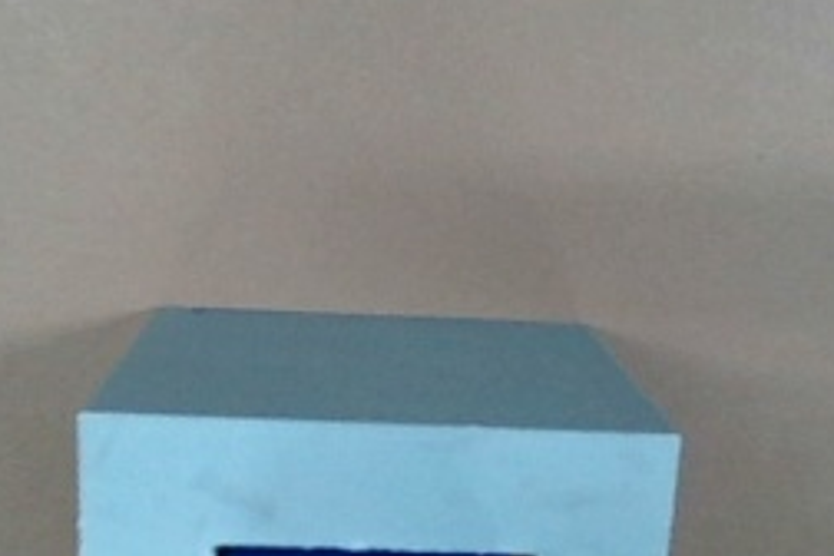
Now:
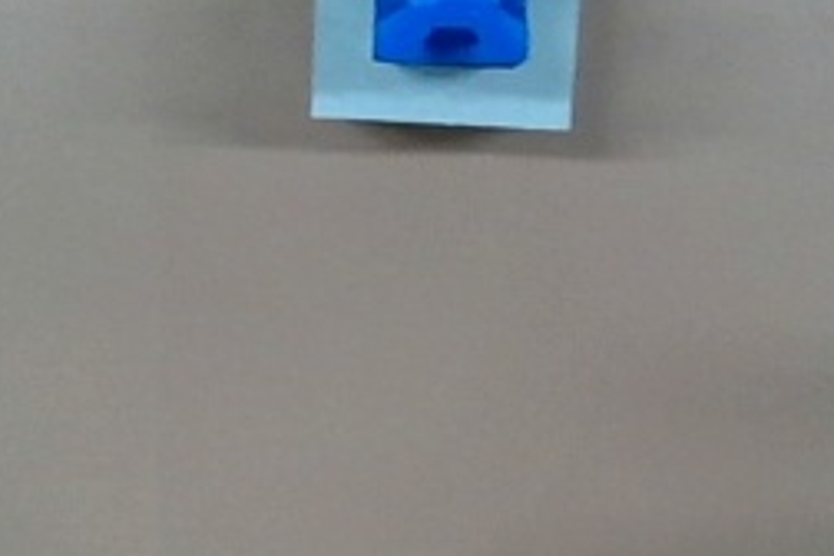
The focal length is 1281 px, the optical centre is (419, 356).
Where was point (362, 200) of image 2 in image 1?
out of view
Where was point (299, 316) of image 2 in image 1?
out of view
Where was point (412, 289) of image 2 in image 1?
out of view
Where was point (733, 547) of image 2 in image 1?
out of view
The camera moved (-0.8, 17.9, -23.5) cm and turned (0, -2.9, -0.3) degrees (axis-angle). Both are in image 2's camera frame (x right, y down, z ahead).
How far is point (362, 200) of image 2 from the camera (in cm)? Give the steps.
In image 1: out of view, so can't triangulate
Depth ≈ 53.1 cm
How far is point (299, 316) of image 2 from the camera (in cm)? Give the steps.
In image 1: out of view, so can't triangulate
Depth ≈ 54.2 cm
